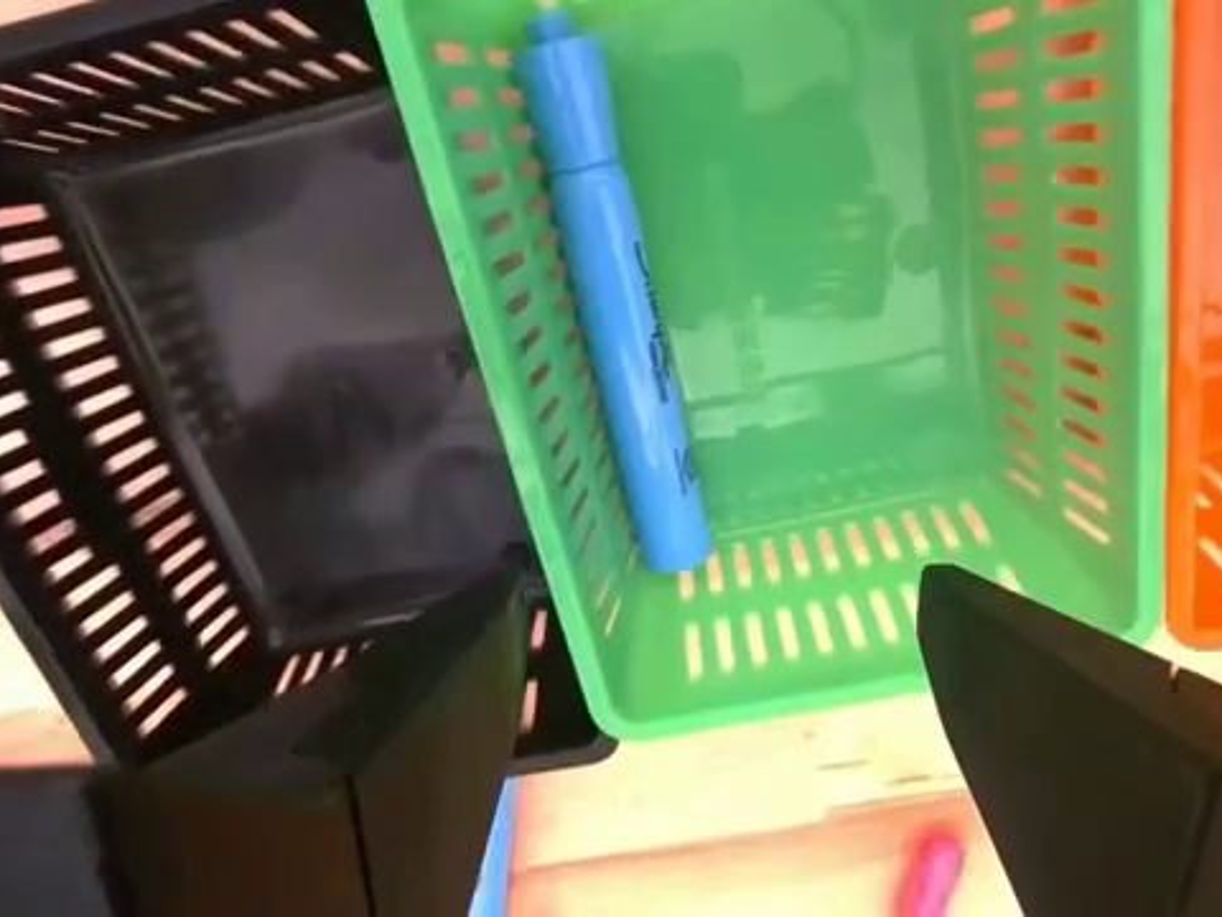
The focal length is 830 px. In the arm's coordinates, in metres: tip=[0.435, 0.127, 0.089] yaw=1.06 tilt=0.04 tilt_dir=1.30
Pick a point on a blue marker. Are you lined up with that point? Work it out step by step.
Blue marker: pixel (612, 306)
Where the gripper would land: (688, 427)
Error right in the image ~ -0.017 m
Error up in the image ~ 0.028 m
Image right, in the arm's axes = (cos(yaw), sin(yaw)) = (cos(1.06), sin(1.06)) = (0.489, 0.872)
Image up, in the arm's axes = (-sin(yaw), cos(yaw)) = (-0.872, 0.489)
Move = error right * image right + error up * image up = -0.017 * (0.489, 0.872) + 0.028 * (-0.872, 0.489) = (-0.033, -0.001) m
New position = tip + move = (0.435, 0.127) + (-0.033, -0.001) = (0.402, 0.126) m
Length of the move = sqrt((-0.033)**2 + (-0.001)**2) = 0.033 m
Lined up (within 0.02 m)? 0.033 >= 0.02, so no
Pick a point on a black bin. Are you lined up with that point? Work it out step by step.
Black bin: pixel (220, 383)
Where the gripper would land: (688, 427)
Error right in the image ~ -0.112 m
Error up in the image ~ 0.008 m
Image right, in the arm's axes = (cos(yaw), sin(yaw)) = (cos(1.06), sin(1.06)) = (0.489, 0.872)
Image up, in the arm's axes = (-sin(yaw), cos(yaw)) = (-0.872, 0.489)
Move = error right * image right + error up * image up = -0.112 * (0.489, 0.872) + 0.008 * (-0.872, 0.489) = (-0.062, -0.094) m
New position = tip + move = (0.435, 0.127) + (-0.062, -0.094) = (0.373, 0.033) m
Length of the move = sqrt((-0.062)**2 + (-0.094)**2) = 0.113 m
Lined up (within 0.02 m)? 0.113 >= 0.02, so no
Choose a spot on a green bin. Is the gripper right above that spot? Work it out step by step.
Green bin: pixel (1083, 334)
Where the gripper would land: (688, 427)
Error right in the image ~ 0.071 m
Error up in the image ~ 0.026 m
Image right, in the arm's axes = (cos(yaw), sin(yaw)) = (cos(1.06), sin(1.06)) = (0.489, 0.872)
Image up, in the arm's axes = (-sin(yaw), cos(yaw)) = (-0.872, 0.489)
Move = error right * image right + error up * image up = 0.071 * (0.489, 0.872) + 0.026 * (-0.872, 0.489) = (0.012, 0.075) m
New position = tip + move = (0.435, 0.127) + (0.012, 0.075) = (0.447, 0.202) m
Length of the move = sqrt(0.012**2 + 0.075**2) = 0.076 m
Lined up (within 0.02 m)? 0.076 >= 0.02, so no
